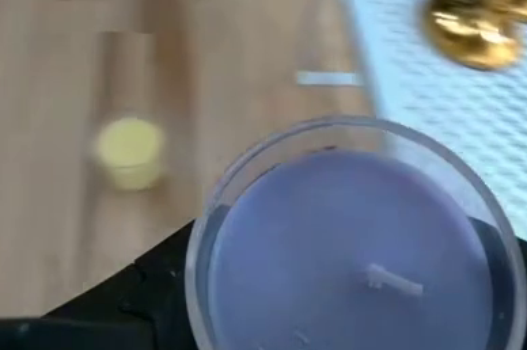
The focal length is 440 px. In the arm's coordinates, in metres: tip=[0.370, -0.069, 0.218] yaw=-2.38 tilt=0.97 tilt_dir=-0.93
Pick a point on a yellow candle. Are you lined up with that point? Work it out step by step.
Yellow candle: at (131, 140)
Spot straight below the gripper: (337, 223)
Offset right in the picture: about -0.102 m
Offset up in the picture: about 0.138 m
Picture right, in the arm's axes = (cos(yaw), sin(yaw)) = (cos(-2.38), sin(-2.38)) = (-0.724, -0.690)
Picture up, in the arm's axes = (-sin(yaw), cos(yaw)) = (0.690, -0.724)
Move = offset right * picture right + offset up * picture up = -0.102 * (-0.724, -0.690) + 0.138 * (0.690, -0.724) = (0.169, -0.030) m
Goal = tip + move = (0.370, -0.069) + (0.169, -0.030) = (0.539, -0.099) m
Length of the move = sqrt(0.169^2 + (-0.030)^2) = 0.172 m
Lined up (within 0.02 m)? 0.172 >= 0.02, so no
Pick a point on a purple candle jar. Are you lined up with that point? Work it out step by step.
Purple candle jar: at (357, 289)
Spot straight below the gripper: (337, 223)
Offset right in the picture: about -0.006 m (measured parallel to the ground, though from here the point appears right of the landing spot)
Offset up in the picture: about -0.025 m
Picture right, in the arm's axes = (cos(yaw), sin(yaw)) = (cos(-2.38), sin(-2.38)) = (-0.724, -0.690)
Picture up, in the arm's axes = (-sin(yaw), cos(yaw)) = (0.690, -0.724)
Move = offset right * picture right + offset up * picture up = -0.006 * (-0.724, -0.690) + (-0.025) * (0.690, -0.724) = (-0.013, 0.022) m
Goal = tip + move = (0.370, -0.069) + (-0.013, 0.022) = (0.357, -0.047) m
Length of the move = sqrt((-0.013)^2 + 0.022^2) = 0.026 m
Lined up (within 0.02 m)? 0.026 >= 0.02, so no
